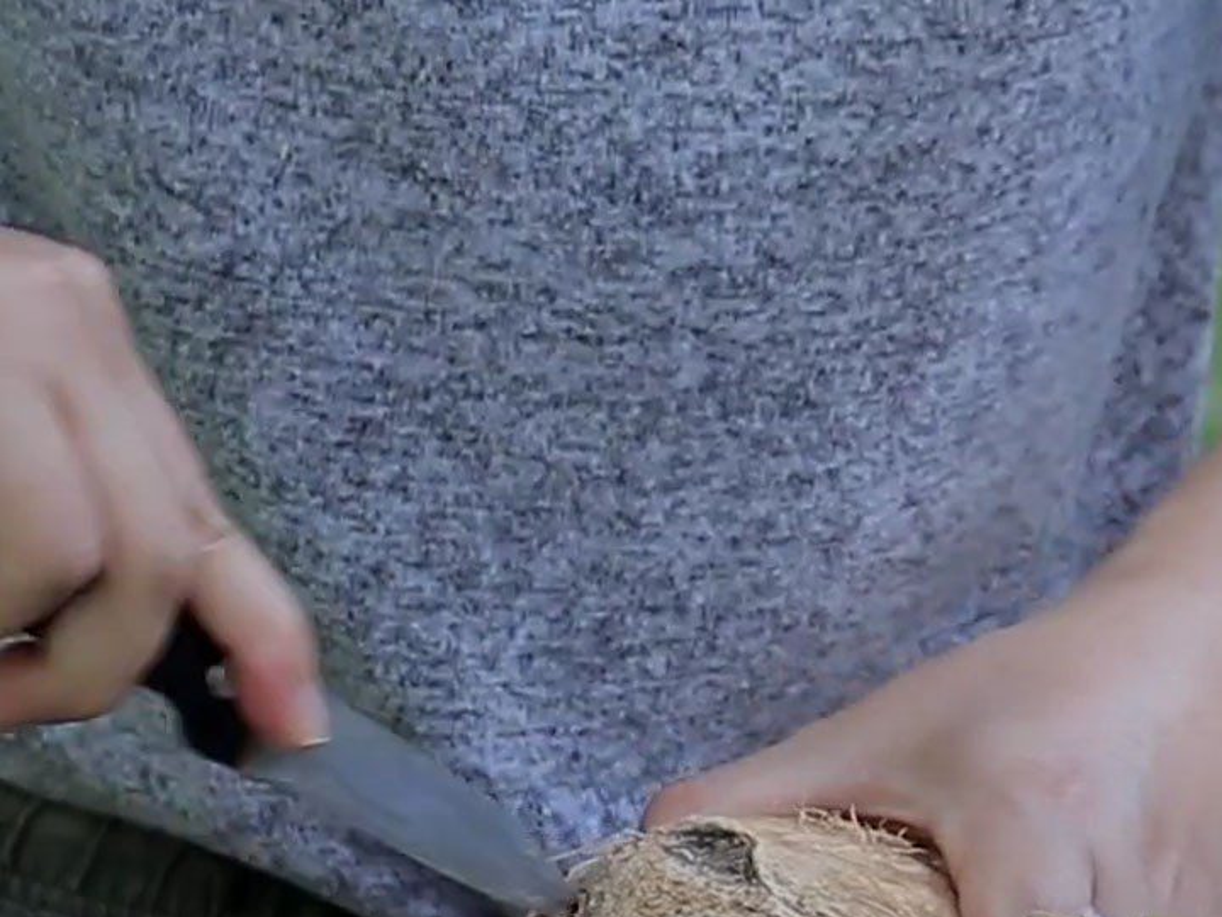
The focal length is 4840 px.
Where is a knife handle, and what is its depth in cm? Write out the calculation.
Pixel: (199, 693)
Edges: (175, 624), (231, 766)
Size in pixels = √((231 - 175)² + (766 - 624)²) = 153 px
Physical size ≈ 3.0 cm
Distance = focal length · physical size / size in pixels = 4840 · 3.0 / 153 = 94.9 cm
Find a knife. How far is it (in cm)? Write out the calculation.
Pixel: (365, 783)
Edges: (155, 664), (569, 899)
Size in pixels = √((569 - 155)² + (899 - 664)²) = 476 px
Physical size ≈ 9.8 cm
Distance = focal length · physical size / size in pixels = 4840 · 9.8 / 476 = 99.6 cm
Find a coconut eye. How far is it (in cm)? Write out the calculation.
Pixel: (715, 851)
Edges: (669, 836), (757, 868)
Size in pixels = √((757 - 669)² + (868 - 836)²) = 94 px
Physical size ≈ 2.0 cm
Distance = focal length · physical size / size in pixels = 4840 · 2.0 / 94 = 103.0 cm
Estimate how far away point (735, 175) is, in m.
1.12
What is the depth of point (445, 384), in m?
1.12
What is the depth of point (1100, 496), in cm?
126.0
